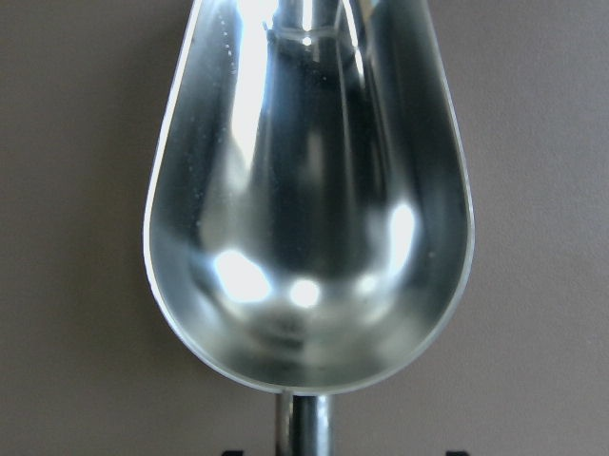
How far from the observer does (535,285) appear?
17.0cm

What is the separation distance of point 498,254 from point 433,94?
0.216 ft

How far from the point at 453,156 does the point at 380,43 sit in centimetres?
4.9

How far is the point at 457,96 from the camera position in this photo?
167 millimetres

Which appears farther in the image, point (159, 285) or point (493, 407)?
point (493, 407)

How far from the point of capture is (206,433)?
0.179 metres

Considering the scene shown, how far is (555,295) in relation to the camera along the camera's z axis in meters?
0.170

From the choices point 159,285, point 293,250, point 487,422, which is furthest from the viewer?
point 487,422

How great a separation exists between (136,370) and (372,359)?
10.1 cm

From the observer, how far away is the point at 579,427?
17.3cm

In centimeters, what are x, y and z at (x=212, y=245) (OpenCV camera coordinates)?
(-3.1, 0.6, 14.8)

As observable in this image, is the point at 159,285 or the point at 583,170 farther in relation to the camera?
the point at 583,170

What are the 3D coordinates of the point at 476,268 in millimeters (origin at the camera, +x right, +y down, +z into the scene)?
(66, 16, 171)

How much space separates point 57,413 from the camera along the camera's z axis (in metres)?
0.181

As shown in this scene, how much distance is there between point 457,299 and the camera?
139mm

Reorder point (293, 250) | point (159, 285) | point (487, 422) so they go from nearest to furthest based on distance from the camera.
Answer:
point (159, 285) → point (293, 250) → point (487, 422)

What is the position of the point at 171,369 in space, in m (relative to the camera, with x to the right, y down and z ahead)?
(-0.054, 0.058, 0.178)

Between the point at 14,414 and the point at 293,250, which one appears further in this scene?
the point at 14,414

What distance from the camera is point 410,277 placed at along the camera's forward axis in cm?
15.1

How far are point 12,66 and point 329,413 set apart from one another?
179mm

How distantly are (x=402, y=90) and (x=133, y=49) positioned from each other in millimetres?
104

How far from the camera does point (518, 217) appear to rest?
169mm

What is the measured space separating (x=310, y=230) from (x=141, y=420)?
10.7cm
